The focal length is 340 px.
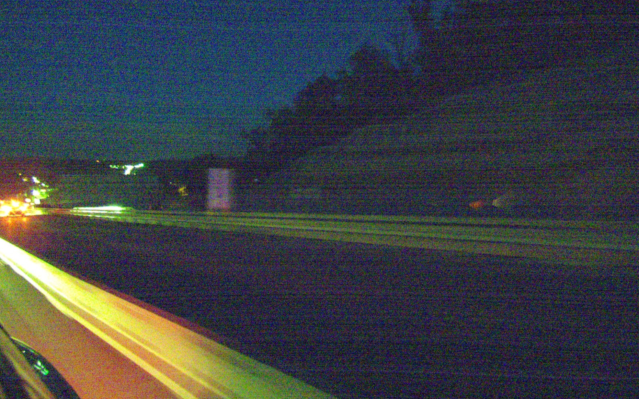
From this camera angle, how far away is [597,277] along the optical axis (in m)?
6.30

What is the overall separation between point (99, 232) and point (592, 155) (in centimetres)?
4590

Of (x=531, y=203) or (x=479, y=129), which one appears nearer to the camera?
(x=531, y=203)

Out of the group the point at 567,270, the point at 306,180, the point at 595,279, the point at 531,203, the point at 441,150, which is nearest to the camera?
the point at 595,279

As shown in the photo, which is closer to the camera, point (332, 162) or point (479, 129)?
point (479, 129)

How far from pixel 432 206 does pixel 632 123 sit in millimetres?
21503

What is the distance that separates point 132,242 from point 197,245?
371 cm

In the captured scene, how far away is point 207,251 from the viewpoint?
10552mm

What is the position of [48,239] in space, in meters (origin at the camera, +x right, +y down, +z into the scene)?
(-12.02, 1.74, 15.13)

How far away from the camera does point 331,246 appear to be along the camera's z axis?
11.1 meters

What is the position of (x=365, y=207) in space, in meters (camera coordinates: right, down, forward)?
(6.74, 1.13, 50.08)

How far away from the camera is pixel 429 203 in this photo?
4384 cm

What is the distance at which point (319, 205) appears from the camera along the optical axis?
5575cm

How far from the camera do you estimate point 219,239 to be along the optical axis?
13.8 metres

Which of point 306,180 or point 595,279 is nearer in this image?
point 595,279

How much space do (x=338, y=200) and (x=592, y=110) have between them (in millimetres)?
34849

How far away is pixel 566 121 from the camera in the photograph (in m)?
39.8

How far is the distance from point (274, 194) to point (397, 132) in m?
28.4

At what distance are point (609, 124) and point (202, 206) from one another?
70381 millimetres

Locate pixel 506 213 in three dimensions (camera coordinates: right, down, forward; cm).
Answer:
(2096, 148, 3853)

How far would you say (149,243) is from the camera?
43.2 feet

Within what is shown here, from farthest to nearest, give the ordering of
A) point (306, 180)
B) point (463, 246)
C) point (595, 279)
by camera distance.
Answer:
point (306, 180) → point (463, 246) → point (595, 279)

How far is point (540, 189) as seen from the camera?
1568 inches
